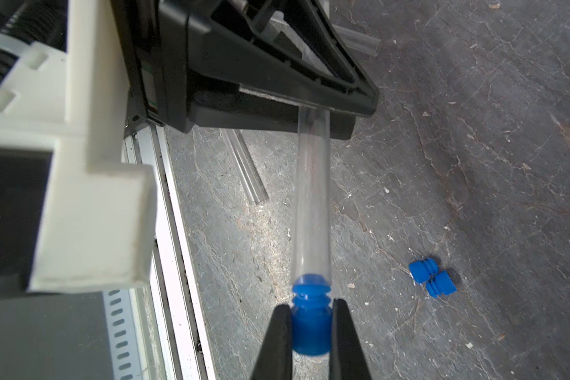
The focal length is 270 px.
the blue stopper observed depth = 9 cm.
the desk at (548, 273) depth from viewpoint = 21 cm.
